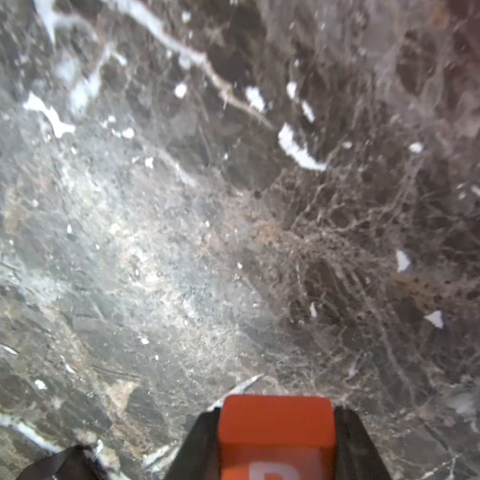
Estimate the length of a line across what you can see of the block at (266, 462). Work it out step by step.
Physical size ≈ 2.6 cm
Opposite edges: (220, 462), (334, 462)
Size in pixels = 334 - 220 = 114 px
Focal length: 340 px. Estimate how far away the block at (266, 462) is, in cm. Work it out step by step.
Depth = focal length × physical size / size in pixels = 340 × 2.6 / 114 = 7.8 cm
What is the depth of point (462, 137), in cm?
12.4
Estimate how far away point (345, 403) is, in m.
0.148
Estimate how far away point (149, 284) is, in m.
0.138
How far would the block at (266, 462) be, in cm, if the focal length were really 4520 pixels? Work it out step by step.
Depth = focal length × physical size / size in pixels = 4520 × 2.6 / 114 = 103.1 cm
